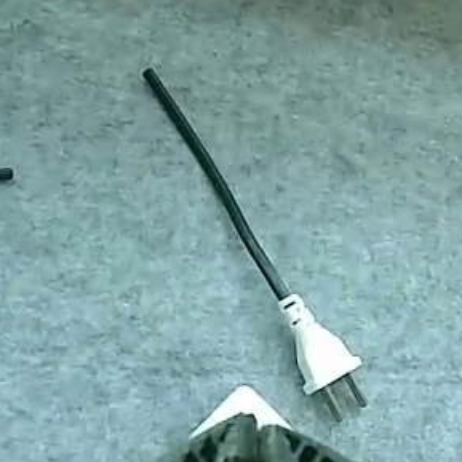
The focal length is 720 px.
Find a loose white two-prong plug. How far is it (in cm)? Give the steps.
Position in the image: (320, 358)
Endpoints: (302, 372), (339, 337)
Span in pixels = √((339 − 302)² + (372 − 337)²) = 51 px
Physical span ≈ 2.1 cm
Distance from the camera = focal length × physical span / span in pixels = 720 × 2.1 / 51 = 29.6 cm
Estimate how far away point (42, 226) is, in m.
0.283
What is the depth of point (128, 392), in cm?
26.5
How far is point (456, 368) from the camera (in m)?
0.317
